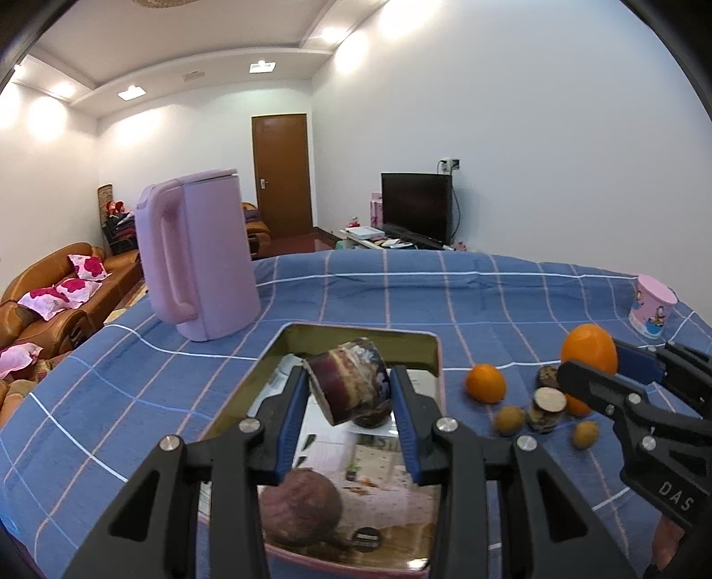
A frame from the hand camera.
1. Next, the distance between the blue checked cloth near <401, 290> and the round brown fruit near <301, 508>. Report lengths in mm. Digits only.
323
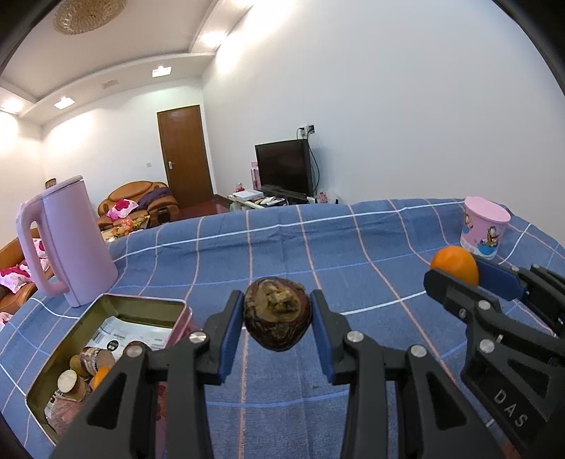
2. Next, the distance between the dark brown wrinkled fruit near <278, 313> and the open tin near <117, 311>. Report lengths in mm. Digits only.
255
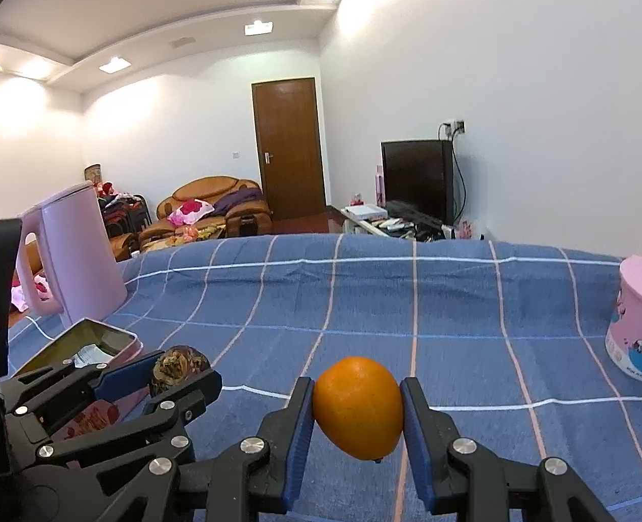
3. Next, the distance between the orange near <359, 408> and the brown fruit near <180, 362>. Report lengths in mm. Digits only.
108
